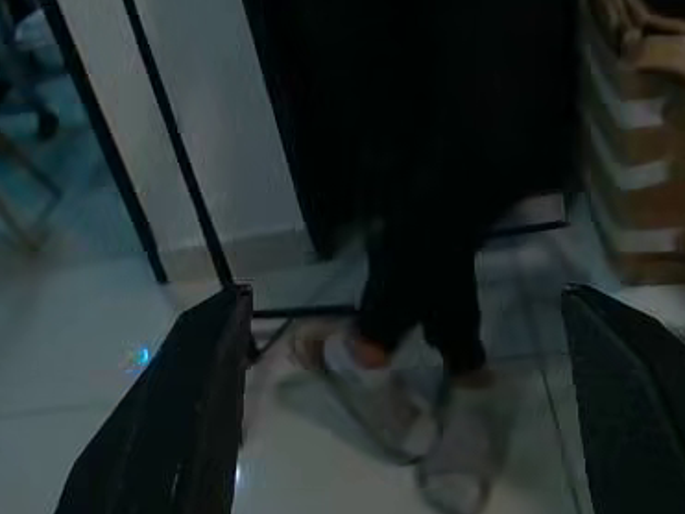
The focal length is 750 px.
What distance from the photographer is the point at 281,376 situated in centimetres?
134.0

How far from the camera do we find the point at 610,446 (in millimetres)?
93

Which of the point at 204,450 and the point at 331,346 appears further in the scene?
the point at 331,346

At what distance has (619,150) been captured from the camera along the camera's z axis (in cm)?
67.8

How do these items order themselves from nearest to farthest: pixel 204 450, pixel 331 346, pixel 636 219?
pixel 204 450, pixel 636 219, pixel 331 346

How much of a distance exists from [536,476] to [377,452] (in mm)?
234

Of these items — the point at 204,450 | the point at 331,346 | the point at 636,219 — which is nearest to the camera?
the point at 204,450

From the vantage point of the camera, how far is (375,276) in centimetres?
100.7

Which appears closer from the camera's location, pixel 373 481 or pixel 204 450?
pixel 204 450

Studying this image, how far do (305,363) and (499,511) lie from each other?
336mm

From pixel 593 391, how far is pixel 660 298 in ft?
2.157

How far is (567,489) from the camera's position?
1054 millimetres

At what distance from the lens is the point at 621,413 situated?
0.293 feet

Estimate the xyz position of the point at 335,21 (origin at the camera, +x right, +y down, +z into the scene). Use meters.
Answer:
(-0.010, -0.290, 0.915)

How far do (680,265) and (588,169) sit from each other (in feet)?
0.529

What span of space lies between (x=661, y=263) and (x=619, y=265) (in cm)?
4.1

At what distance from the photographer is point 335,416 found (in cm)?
123.6

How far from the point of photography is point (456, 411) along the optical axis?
1.099 m

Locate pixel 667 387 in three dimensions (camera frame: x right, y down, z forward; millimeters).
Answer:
(35, 14, 83)

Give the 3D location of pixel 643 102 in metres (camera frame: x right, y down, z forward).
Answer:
(0.254, -0.130, 0.635)

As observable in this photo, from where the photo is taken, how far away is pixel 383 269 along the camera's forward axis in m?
0.991

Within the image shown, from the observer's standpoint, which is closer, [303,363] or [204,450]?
[204,450]
